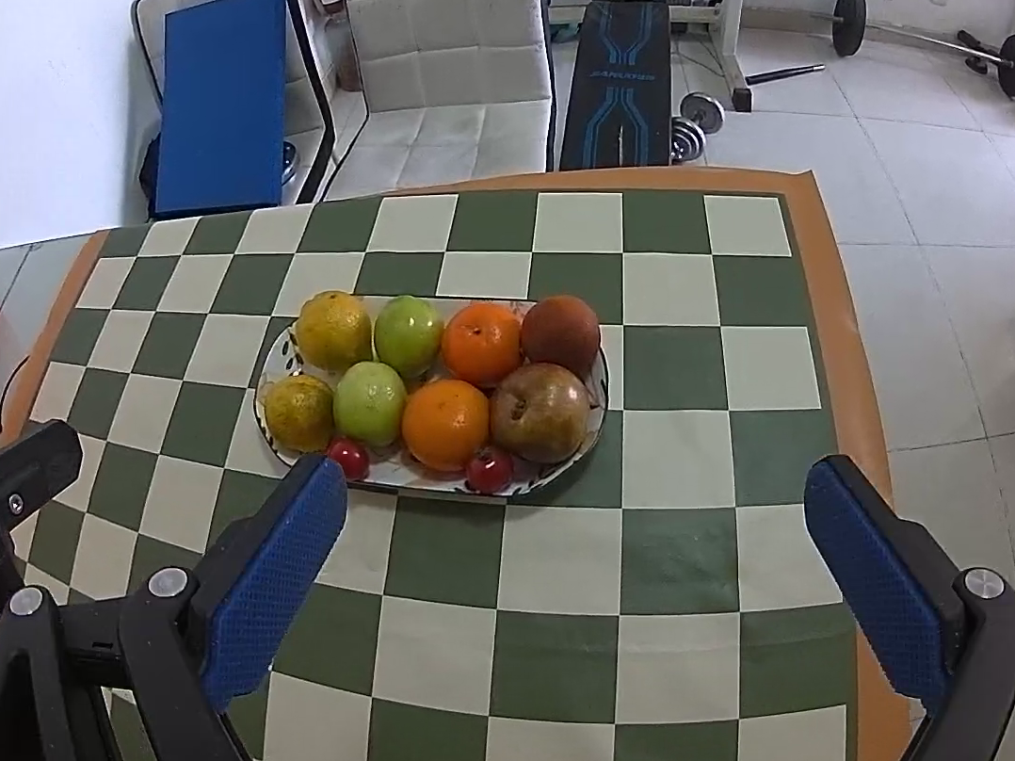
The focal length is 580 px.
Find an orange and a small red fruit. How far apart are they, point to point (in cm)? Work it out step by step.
Orange: at (443, 427), depth ≈ 36.5 cm
Small red fruit: at (491, 469), depth ≈ 35.4 cm
Difference across the image ≈ 4.0 cm
Depth difference = 36.5 − 35.4 = 1.1 cm
Distance = √(difference across the image² + depth difference²) = √(4.0² + 1.1²) = 4.1 cm
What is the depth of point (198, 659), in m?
0.056
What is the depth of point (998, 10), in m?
1.914
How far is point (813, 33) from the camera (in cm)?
216.7
